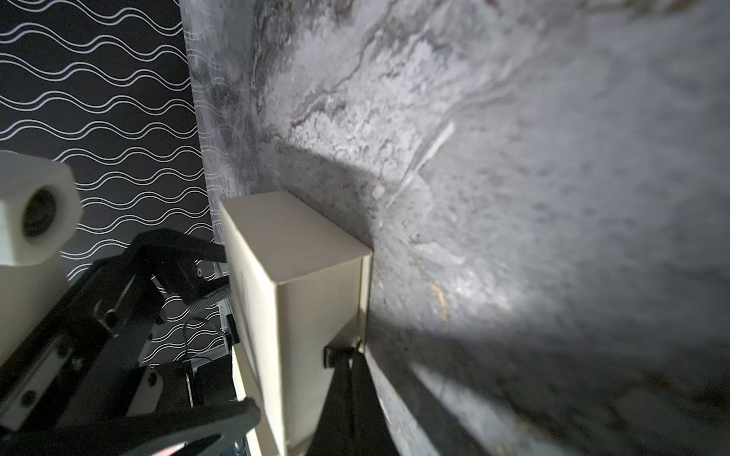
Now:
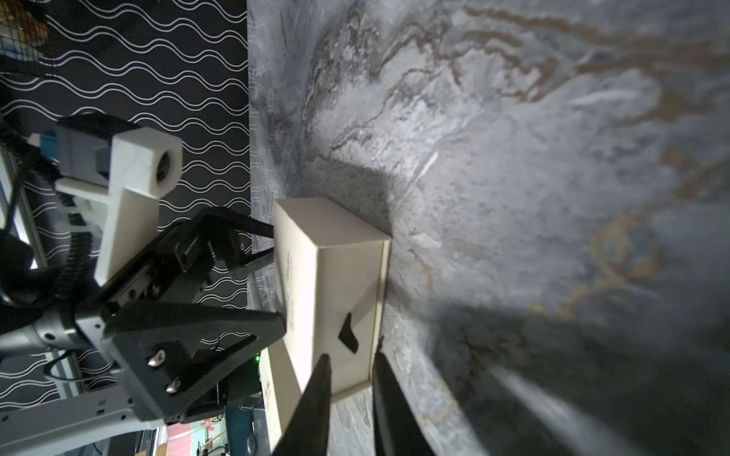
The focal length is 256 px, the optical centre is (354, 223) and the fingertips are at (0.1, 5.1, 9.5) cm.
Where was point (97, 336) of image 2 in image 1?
out of view
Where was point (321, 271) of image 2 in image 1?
[284, 312]
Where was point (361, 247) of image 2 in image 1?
[333, 271]
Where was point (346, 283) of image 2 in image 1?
[319, 314]
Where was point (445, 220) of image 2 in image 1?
[469, 226]
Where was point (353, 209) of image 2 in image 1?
[326, 205]
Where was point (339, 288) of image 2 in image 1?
[310, 323]
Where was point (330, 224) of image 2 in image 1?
[292, 235]
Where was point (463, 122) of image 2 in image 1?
[503, 69]
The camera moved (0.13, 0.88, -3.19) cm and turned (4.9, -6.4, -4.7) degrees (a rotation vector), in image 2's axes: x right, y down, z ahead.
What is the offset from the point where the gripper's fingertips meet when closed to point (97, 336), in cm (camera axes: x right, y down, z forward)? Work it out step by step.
Match in image 1: out of view, so can't triangulate
Depth ~ 13.3 cm
Right of the camera ~ -13.4 cm
Down from the camera ~ 5.6 cm
From the fingertips = (right, down, depth) - fingertips = (-13.4, 5.6, 13.3) - (0.1, 5.1, 9.5) = (-13.5, 0.5, 3.8) cm
If I closed now, would that point be between the fingertips? no
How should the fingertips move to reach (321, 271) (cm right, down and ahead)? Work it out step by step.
Match in image 1: (284, 312)
Lens distortion: small
With the camera's turn undone = (284, 312) rotated by (-4.9, 6.4, 4.7) degrees = (304, 330)
Parallax in y = 330 - 271 = 59 px
Pixels from centre = 330 - 223 = 107 px
Depth = (focal length * move down - pixels from centre * move ahead) / parallax = (256 * 0.88 - 107 * (-3.19)) / 59 = (225.28 - (-341.33)) / 59 = 566.61 / 59 = 9.6 cm
Right of the camera = (x - centre x) * depth / focal length = (321 - 354) * 9.6 / 256 = -1.2 cm
Down from the camera = (y - centre y) * depth / focal length = (271 - 223) * 9.6 / 256 = 1.8 cm
From the fingertips = (right, down, depth) - fingertips = (-1.2, 1.8, 9.6) - (0.1, 5.1, 9.5) = (-1.3, -3.3, 0.1) cm
If I closed now, would that point be between the fingertips? no
